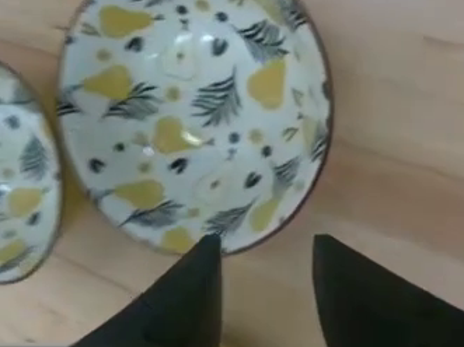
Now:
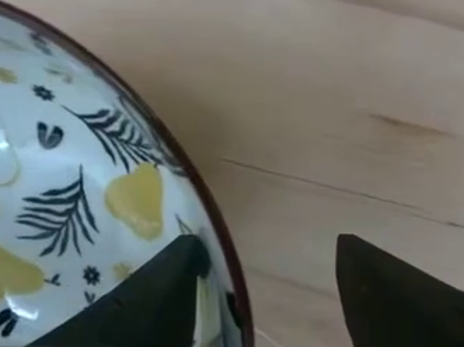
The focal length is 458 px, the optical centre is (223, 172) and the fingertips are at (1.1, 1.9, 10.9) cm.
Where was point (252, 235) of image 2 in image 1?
[349, 114]
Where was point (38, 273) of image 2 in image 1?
[200, 138]
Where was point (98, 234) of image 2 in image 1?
[242, 109]
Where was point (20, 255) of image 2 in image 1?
[190, 126]
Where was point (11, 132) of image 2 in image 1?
[197, 44]
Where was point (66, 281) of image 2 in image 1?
[217, 143]
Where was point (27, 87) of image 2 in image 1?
[213, 13]
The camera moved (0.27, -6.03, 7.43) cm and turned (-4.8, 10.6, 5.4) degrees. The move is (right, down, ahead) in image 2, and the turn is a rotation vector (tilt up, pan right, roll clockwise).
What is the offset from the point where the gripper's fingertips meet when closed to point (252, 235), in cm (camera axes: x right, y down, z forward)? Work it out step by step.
Match in image 1: (349, 114)
Lens distortion: small
Without the rotation = (349, 114) rotated by (4.8, -10.6, -5.4) degrees = (255, 69)
Disparity in y = 69 - 235 = -166 px
Pixels from centre = 69 - 172 = -103 px
Depth = (focal length * move down - pixels from centre * move ahead) / disparity = (458 * (-6.03) - (-103) * 7.43) / (-166) = (-2761.74 - (-765.29)) / (-166) = -1996.45 / (-166) = 12.0 cm
Right of the camera = (x - centre x) * depth / focal length = (252 - 223) * 12.0 / 458 = 0.8 cm
Down from the camera = (y - centre y) * depth / focal length = (235 - 172) * 12.0 / 458 = 1.7 cm
From the fingertips = (right, down, depth) - fingertips = (0.8, 1.7, 12.0) - (1.1, 1.9, 10.9) = (-0.3, -0.2, 1.1) cm
Is that point where the fingertips would close? maybe
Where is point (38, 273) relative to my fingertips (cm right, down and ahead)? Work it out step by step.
Match in image 1: (200, 138)
Lens distortion: small
Without the rotation = (200, 138) rotated by (4.8, -10.6, -5.4) degrees = (108, 104)
Disparity in y = 104 - 273 = -169 px
Pixels from centre = 104 - 172 = -68 px
Depth = (focal length * move down - pixels from centre * move ahead) / disparity = (458 * (-6.03) - (-68) * 7.43) / (-169) = (-2761.74 - (-505.24)) / (-169) = -2256.5 / (-169) = 13.4 cm
Right of the camera = (x - centre x) * depth / focal length = (38 - 223) * 13.4 / 458 = -5.4 cm
Down from the camera = (y - centre y) * depth / focal length = (273 - 172) * 13.4 / 458 = 3.0 cm
From the fingertips = (right, down, depth) - fingertips = (-5.4, 3.0, 13.4) - (1.1, 1.9, 10.9) = (-6.5, 1.1, 2.5) cm
Is that point where the fingertips would close? no
